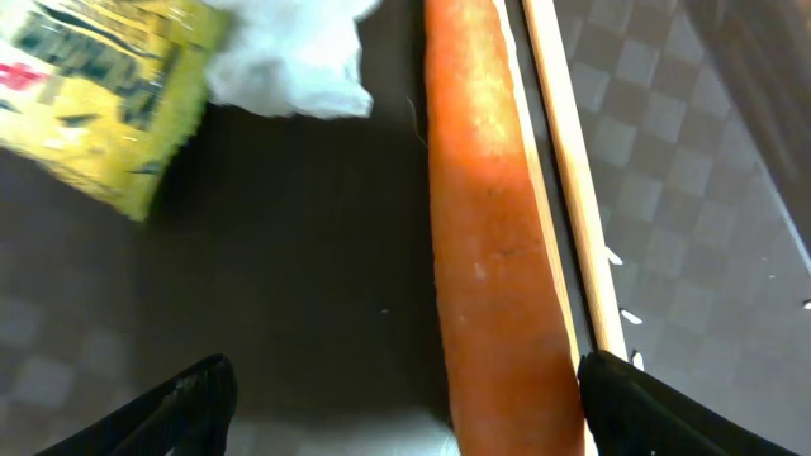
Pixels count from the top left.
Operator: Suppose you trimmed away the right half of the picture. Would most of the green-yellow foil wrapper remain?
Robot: Yes.
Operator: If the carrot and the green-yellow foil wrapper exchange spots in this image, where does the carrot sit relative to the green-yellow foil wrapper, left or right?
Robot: Left.
